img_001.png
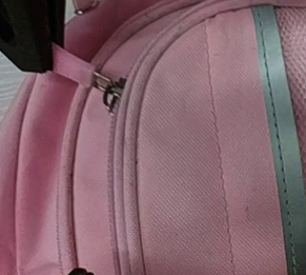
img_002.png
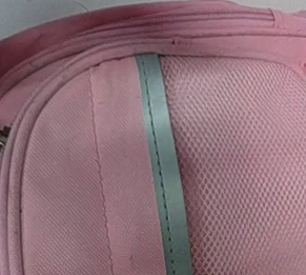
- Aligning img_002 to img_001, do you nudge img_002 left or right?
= right
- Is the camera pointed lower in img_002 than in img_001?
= no
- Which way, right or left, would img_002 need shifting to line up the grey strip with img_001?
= right
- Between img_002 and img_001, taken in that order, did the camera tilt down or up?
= down
